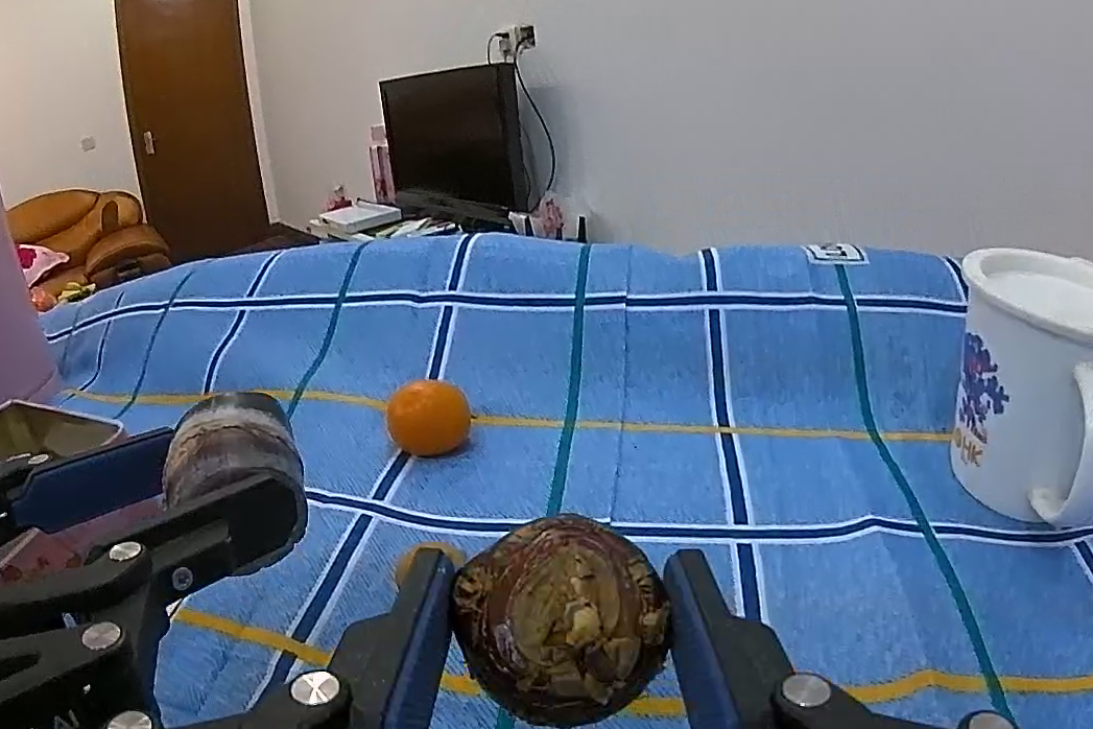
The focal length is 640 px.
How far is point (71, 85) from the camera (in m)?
2.88
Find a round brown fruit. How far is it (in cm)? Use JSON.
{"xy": [561, 638], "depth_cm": 10.1}
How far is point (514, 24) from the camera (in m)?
1.69
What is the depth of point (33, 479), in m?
0.13
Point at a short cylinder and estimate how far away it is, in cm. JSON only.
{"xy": [232, 445], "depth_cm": 14.3}
